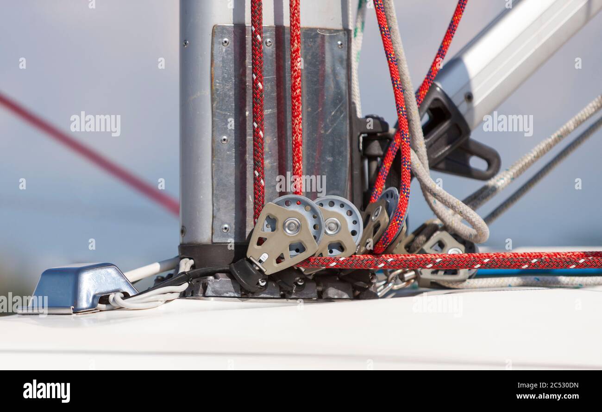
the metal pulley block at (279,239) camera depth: 39.8 inches
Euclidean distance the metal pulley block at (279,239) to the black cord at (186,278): 4.3 inches
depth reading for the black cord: 40.5 inches
